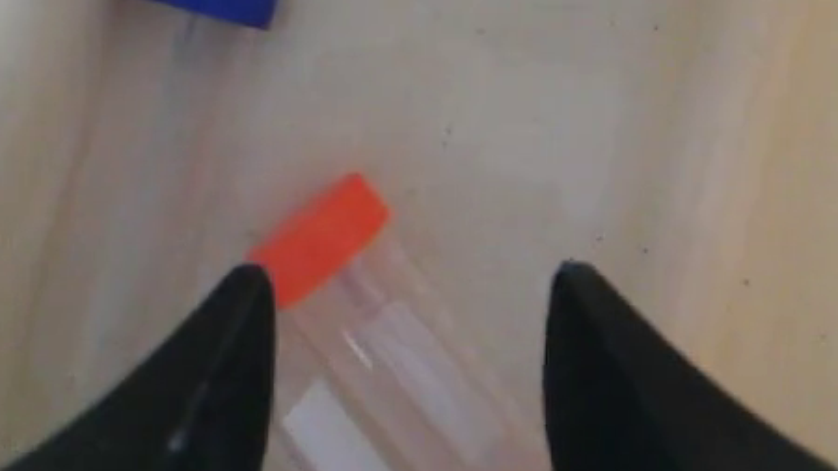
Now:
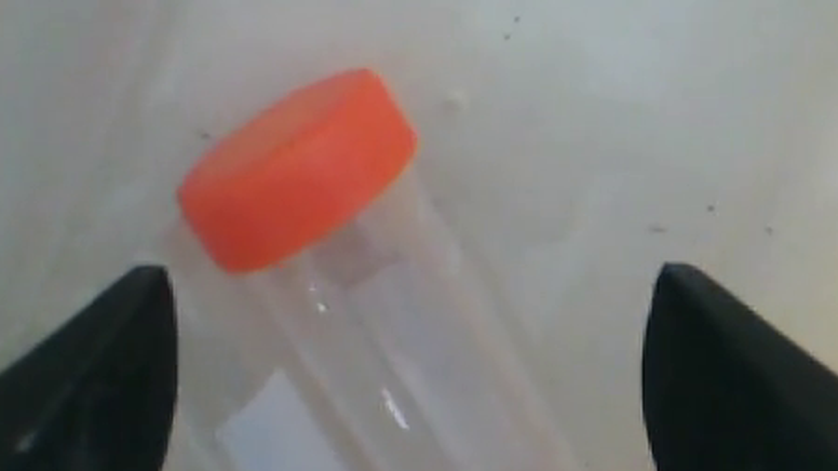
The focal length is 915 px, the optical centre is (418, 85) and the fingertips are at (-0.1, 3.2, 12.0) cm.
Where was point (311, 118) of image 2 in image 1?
[318, 199]
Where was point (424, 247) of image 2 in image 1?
[401, 282]
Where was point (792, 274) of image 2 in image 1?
[659, 273]
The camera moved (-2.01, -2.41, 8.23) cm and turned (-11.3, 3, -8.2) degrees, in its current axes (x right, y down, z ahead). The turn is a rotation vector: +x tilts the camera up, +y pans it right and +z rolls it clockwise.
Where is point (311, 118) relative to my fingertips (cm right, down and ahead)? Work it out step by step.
Same point in image 1: (318, 199)
Lens distortion: small
With the camera's turn undone = (318, 199) rotated by (11.3, -3, 8.2) degrees = (267, 0)
Parallax in y = 0 - 118 = -118 px
Pixels from centre = 0 - 85 = -85 px
Depth = (focal length × move down - pixels from centre × move ahead) / parallax = (915 × (-2.41) - (-85) × 8.23) / (-118) = (-2205.15 - (-699.55)) / (-118) = -1505.6 / (-118) = 12.8 cm
Right of the camera = (x - centre x) × depth / focal length = (311 - 418) × 12.8 / 915 = -1.5 cm
Down from the camera = (y - centre y) × depth / focal length = (118 - 85) × 12.8 / 915 = 0.5 cm
Offset = (right, down, depth) - fingertips = (-1.5, 0.5, 12.8) - (-0.1, 3.2, 12.0) = (-1.4, -2.7, 0.8) cm
Between the fingers? no
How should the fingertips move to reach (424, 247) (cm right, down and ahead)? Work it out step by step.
Same point in image 1: (401, 282)
Lens distortion: small
With the camera's turn undone = (401, 282) rotated by (11.3, -3, 8.2) degrees = (339, 92)
Parallax in y = 92 - 247 = -155 px
Pixels from centre = 92 - 85 = 7 px
Depth = (focal length × move down - pixels from centre × move ahead) / parallax = (915 × (-2.41) - 7 × 8.23) / (-155) = (-2205.15 - 57.61) / (-155) = -2262.76 / (-155) = 14.6 cm
Right of the camera = (x - centre x) × depth / focal length = (424 - 418) × 14.6 / 915 = 0.1 cm
Down from the camera = (y - centre y) × depth / focal length = (247 - 85) × 14.6 / 915 = 2.6 cm
Offset = (right, down, depth) - fingertips = (0.1, 2.6, 14.6) - (-0.1, 3.2, 12.0) = (0.2, -0.6, 2.6) cm
Between the fingers? no
